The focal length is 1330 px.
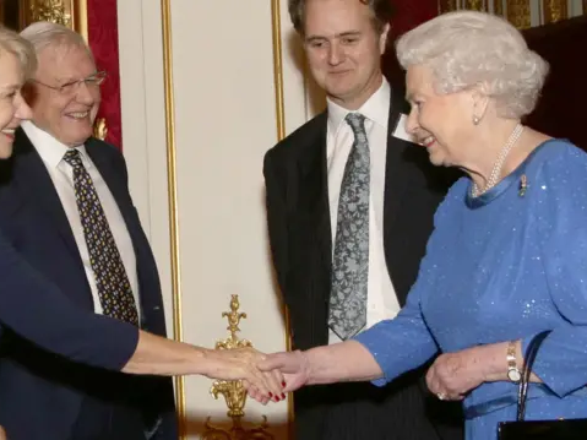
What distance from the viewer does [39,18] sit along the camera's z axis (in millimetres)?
5340

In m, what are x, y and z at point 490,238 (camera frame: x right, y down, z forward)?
(0.46, 0.04, 3.15)

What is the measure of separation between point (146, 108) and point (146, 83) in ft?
0.34

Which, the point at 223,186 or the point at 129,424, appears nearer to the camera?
the point at 129,424

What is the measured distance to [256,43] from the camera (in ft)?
18.5

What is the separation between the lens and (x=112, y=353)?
340 centimetres

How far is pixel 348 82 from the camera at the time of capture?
14.3ft

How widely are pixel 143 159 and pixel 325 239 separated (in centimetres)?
153

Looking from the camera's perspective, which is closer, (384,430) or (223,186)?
(384,430)

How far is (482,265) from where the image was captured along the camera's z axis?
10.3 feet

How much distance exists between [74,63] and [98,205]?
0.51 meters

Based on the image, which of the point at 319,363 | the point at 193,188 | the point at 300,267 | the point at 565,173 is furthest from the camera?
the point at 193,188

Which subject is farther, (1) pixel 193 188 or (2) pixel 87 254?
(1) pixel 193 188

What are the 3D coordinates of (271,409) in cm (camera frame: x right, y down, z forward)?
(-9, 79, 557)

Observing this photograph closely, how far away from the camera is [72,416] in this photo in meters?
3.85

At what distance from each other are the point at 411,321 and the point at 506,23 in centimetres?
83

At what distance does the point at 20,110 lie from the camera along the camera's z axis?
347 cm

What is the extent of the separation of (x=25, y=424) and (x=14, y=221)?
61 centimetres

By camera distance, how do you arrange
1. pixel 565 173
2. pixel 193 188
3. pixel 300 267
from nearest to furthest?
pixel 565 173, pixel 300 267, pixel 193 188

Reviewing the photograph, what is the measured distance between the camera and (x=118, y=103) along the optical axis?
18.2 ft

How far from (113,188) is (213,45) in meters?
1.42

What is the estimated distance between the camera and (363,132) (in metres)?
4.33

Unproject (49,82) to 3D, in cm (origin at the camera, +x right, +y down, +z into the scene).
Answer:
(-80, -45, 437)
